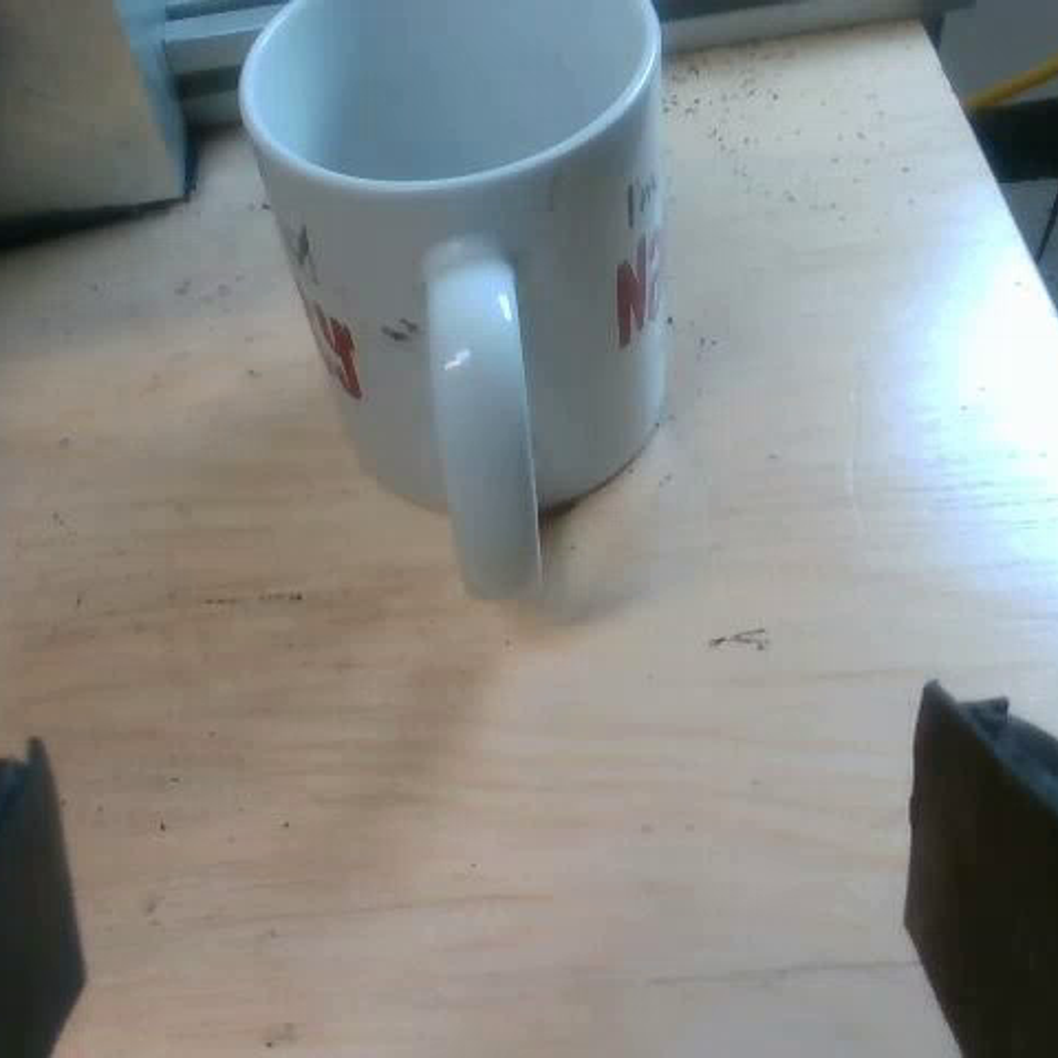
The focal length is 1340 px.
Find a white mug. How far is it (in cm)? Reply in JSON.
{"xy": [448, 241], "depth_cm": 24.2}
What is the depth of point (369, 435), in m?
0.301
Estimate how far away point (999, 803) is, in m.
0.091
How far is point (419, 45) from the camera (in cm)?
29.1
